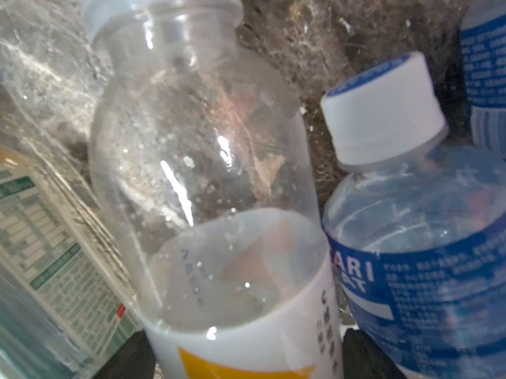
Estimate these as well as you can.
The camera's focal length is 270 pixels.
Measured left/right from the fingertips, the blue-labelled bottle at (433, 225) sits 1.9 inches right.
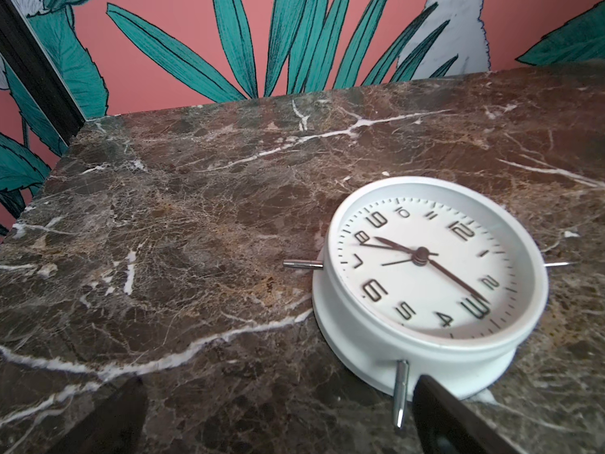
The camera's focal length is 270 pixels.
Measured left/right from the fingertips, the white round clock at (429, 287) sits 3.0 inches right.
